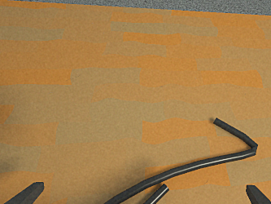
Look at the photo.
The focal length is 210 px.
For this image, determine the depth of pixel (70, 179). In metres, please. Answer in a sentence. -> The distance from the camera to pixel (70, 179) is 0.167 metres.
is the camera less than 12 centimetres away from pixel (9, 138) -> No.
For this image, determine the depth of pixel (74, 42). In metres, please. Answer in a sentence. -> Pixel (74, 42) appears at a camera distance of 0.248 metres.
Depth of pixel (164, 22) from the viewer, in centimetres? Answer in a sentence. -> Pixel (164, 22) sits 26.9 centimetres from the camera.
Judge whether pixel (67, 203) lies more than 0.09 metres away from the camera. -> Yes.
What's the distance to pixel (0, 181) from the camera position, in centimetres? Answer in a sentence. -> Pixel (0, 181) sits 16.9 centimetres from the camera.
